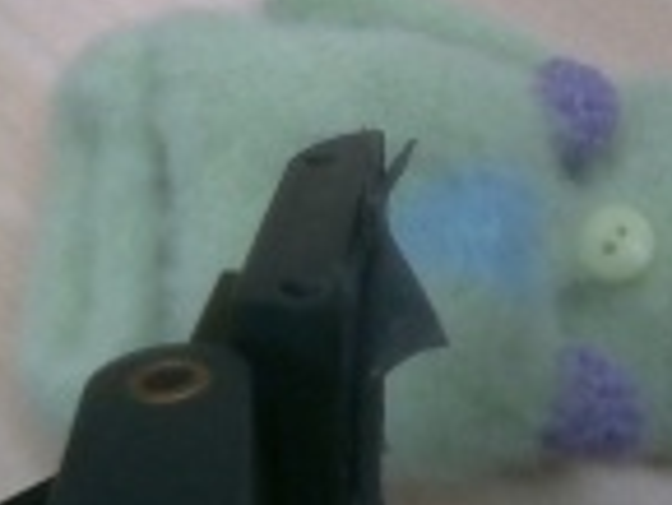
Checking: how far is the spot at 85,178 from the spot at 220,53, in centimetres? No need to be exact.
3
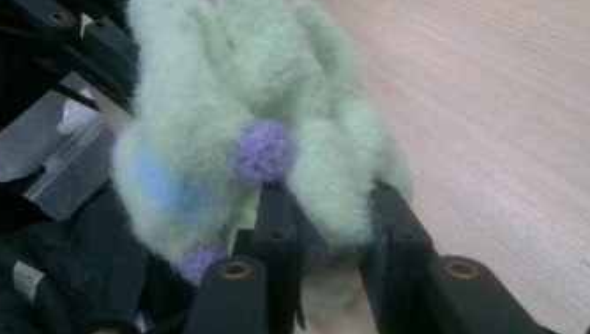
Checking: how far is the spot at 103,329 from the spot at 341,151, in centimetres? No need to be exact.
6
